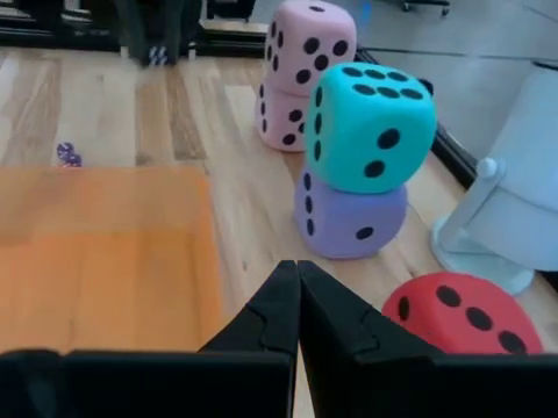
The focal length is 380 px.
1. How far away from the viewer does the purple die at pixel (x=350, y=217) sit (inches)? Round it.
The purple die at pixel (x=350, y=217) sits about 13 inches away.
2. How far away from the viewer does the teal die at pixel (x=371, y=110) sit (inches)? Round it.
The teal die at pixel (x=371, y=110) sits about 10 inches away.
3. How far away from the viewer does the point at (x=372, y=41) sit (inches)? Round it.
The point at (x=372, y=41) sits about 140 inches away.
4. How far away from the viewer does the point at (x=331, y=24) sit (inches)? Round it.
The point at (x=331, y=24) sits about 15 inches away.
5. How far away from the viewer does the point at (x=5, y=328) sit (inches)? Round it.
The point at (x=5, y=328) sits about 10 inches away.
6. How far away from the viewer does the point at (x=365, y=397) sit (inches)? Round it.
The point at (x=365, y=397) sits about 2 inches away.
